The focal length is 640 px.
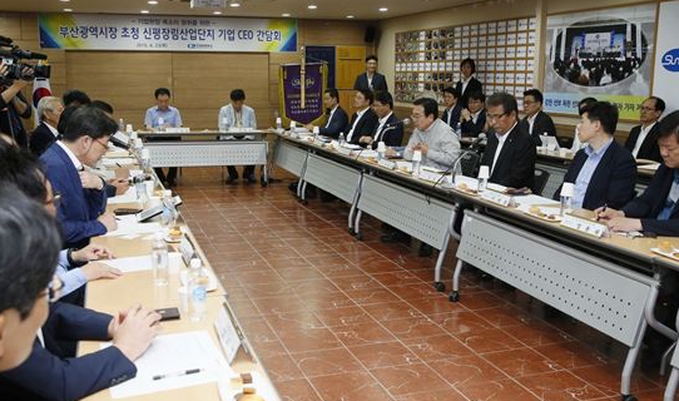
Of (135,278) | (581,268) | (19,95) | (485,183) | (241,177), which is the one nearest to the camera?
(135,278)

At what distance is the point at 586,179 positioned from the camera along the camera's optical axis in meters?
4.22

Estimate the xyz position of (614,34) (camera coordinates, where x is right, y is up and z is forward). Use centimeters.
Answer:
(313, 189, 740)

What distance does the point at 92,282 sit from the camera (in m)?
2.48

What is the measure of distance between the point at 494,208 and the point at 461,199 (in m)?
0.43

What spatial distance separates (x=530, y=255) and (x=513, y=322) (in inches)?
21.5

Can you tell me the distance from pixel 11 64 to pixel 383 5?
7.15 metres

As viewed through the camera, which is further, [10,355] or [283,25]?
[283,25]

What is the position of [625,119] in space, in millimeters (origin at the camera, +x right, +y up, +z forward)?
(3238, 914, 7353)

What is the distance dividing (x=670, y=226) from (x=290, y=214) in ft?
14.6

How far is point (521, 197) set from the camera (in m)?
4.37

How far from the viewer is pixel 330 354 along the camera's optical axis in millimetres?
3569

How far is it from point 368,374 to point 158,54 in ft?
33.0

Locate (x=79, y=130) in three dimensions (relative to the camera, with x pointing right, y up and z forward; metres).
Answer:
(-1.27, 0.34, 3.13)

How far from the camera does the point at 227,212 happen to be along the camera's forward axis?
7.26 metres

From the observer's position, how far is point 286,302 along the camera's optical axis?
4385 millimetres

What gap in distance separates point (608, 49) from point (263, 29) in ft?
22.3

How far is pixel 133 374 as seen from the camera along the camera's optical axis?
1695 mm

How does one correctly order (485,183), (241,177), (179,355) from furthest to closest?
(241,177) > (485,183) > (179,355)

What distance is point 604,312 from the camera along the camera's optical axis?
10.5 feet

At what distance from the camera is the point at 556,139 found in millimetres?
7314

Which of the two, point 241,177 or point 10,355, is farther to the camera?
point 241,177

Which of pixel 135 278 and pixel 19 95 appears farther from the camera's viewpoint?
pixel 19 95
